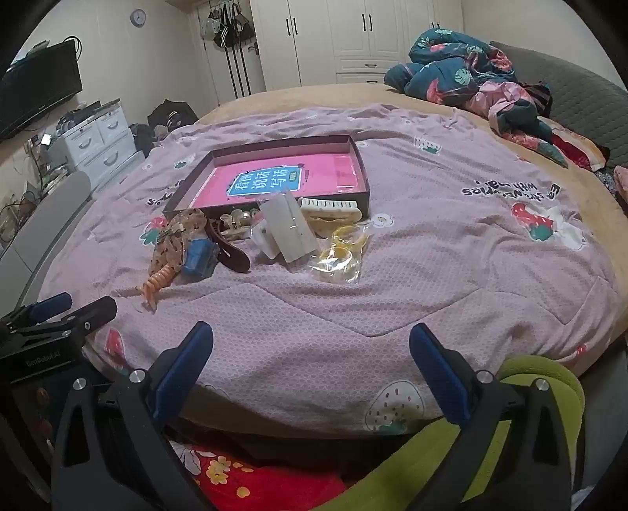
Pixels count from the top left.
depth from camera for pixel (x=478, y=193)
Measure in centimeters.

32.2

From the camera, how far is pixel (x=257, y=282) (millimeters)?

245

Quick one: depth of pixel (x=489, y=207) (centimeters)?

29.4

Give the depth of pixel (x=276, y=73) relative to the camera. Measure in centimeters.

208.8

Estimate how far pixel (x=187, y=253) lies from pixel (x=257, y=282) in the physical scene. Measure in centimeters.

9.6

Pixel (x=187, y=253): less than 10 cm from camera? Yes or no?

no

